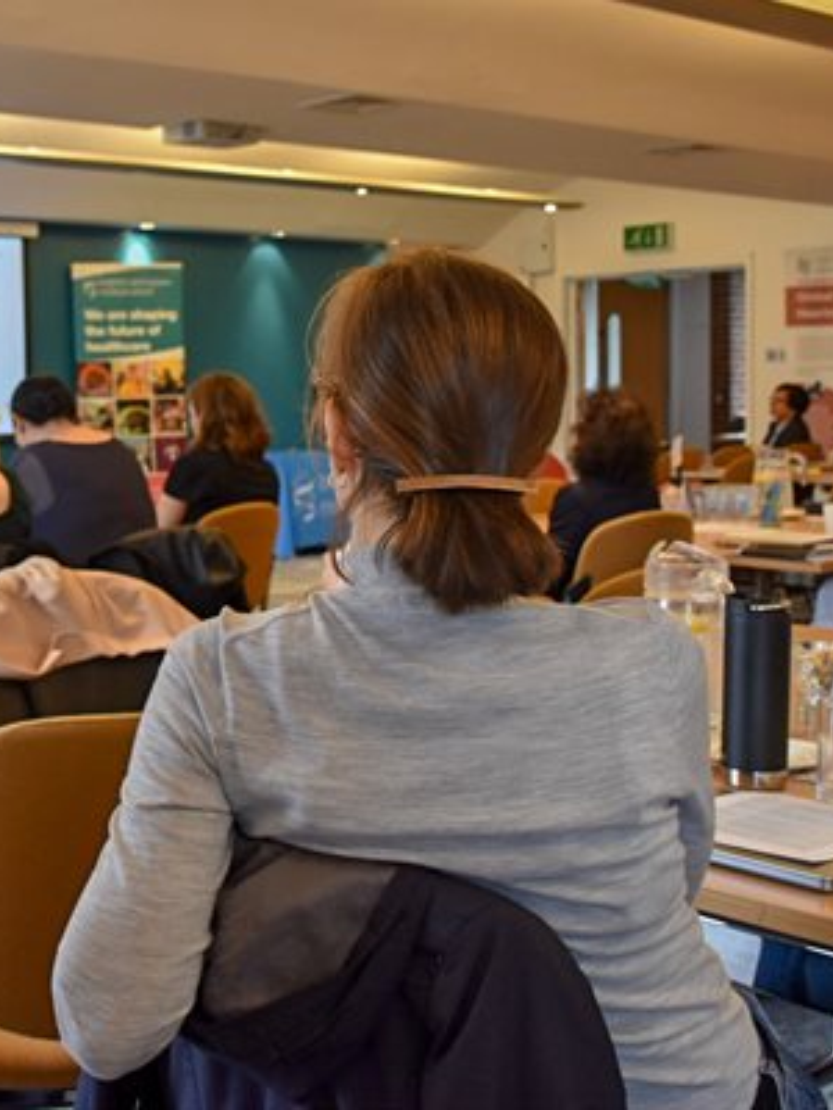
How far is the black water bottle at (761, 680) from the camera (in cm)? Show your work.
Opposite edges: (759, 598), (754, 788)
Physical span ~ 24.4 cm
Span in the image = sqrt((759 - 754)**2 + (788 - 598)**2) = 190 px
Focal length ~ 1760 px
Depth = focal length * physical span / span in the image = 1760 * 24.4 / 190 = 226.0 cm
